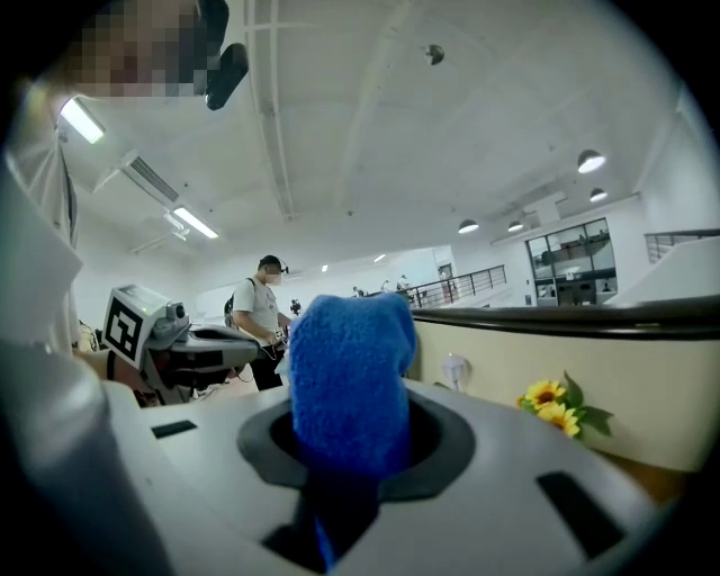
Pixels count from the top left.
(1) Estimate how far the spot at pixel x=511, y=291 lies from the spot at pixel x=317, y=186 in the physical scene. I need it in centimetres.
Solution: 681.3 centimetres
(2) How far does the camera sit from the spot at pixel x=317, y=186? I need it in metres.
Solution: 3.047 metres
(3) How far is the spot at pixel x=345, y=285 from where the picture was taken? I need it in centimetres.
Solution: 481.8 centimetres
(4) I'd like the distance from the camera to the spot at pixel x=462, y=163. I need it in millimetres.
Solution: 2745 millimetres
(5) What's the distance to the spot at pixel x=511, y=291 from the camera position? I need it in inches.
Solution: 191.7 inches
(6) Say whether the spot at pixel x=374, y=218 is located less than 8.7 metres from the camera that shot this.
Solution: yep
